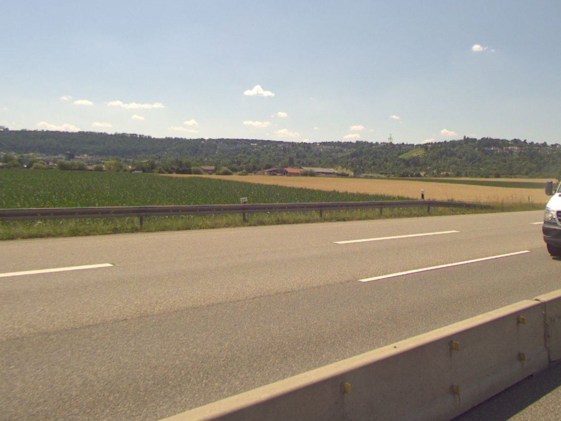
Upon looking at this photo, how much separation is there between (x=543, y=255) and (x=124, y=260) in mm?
8796

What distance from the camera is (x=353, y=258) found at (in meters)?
9.91

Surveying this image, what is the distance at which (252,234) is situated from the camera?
14.4 m

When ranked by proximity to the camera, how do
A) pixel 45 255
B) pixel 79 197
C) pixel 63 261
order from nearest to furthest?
pixel 63 261 → pixel 45 255 → pixel 79 197

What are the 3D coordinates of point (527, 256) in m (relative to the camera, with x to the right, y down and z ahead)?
(5.37, 0.96, 10.39)

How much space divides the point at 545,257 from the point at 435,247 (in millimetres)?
2385

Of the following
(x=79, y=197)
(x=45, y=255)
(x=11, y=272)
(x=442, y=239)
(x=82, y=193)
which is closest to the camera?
(x=11, y=272)

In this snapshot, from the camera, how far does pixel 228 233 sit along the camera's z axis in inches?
575

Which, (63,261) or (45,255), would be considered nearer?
(63,261)

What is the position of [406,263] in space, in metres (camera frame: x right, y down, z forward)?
(2.46, 0.99, 9.35)

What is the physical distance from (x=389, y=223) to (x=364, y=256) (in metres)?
9.06

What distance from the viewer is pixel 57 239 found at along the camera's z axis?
12.9m

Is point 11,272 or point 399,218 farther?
point 399,218

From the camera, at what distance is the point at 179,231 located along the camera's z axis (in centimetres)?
1506

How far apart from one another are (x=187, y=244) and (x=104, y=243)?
2086 mm

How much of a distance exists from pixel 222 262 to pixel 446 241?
686cm

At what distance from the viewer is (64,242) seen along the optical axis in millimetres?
12296

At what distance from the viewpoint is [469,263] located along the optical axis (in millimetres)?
9371

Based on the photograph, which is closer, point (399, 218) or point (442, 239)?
point (442, 239)

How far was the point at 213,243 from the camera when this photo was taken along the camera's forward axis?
12.1 metres

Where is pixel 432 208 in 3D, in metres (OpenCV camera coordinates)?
(8.13, -0.11, 25.58)

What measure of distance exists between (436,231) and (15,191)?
4112cm

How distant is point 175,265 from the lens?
9.02m
